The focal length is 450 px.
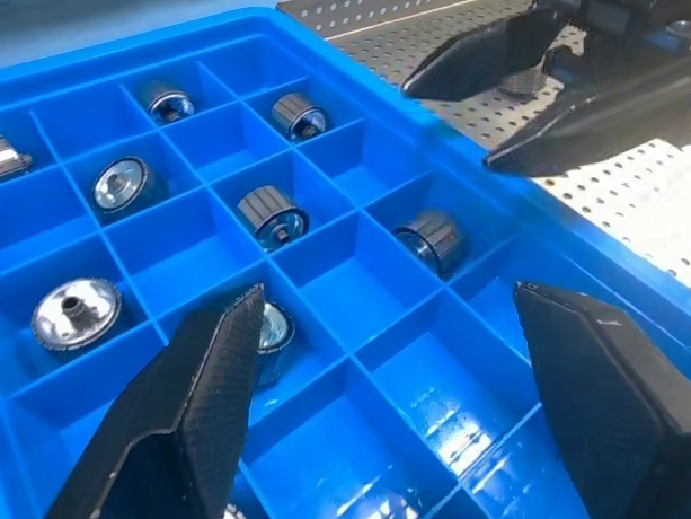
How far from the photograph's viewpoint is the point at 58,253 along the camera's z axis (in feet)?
0.622

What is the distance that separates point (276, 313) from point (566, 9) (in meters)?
0.175

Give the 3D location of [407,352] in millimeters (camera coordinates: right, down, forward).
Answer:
(28, 42, 202)

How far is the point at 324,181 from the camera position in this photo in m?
0.227

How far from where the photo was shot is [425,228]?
0.220 meters

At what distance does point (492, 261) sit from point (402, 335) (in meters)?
0.056

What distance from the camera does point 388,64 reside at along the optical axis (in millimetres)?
409

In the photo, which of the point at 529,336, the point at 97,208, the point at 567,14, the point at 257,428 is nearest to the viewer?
the point at 529,336

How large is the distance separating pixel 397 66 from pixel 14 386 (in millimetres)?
375

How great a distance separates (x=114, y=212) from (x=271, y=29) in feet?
0.531

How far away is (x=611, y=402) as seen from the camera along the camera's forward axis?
6.9 centimetres

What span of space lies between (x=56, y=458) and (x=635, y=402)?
0.561ft

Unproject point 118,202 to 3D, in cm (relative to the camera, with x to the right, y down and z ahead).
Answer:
(-11.5, -2.9, 22.3)

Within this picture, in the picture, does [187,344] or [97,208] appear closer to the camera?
[187,344]

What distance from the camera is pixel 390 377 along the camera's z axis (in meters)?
0.194

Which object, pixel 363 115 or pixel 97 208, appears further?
pixel 363 115

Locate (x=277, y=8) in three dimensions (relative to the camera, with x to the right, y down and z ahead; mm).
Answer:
(-56, -208, 364)

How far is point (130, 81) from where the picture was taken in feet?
0.871

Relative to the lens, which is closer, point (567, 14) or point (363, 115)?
point (567, 14)

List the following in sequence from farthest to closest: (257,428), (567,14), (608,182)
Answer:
(608,182), (567,14), (257,428)

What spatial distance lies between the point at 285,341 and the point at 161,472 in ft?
0.382

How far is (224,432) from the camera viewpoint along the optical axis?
7.6 cm

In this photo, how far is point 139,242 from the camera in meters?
0.211
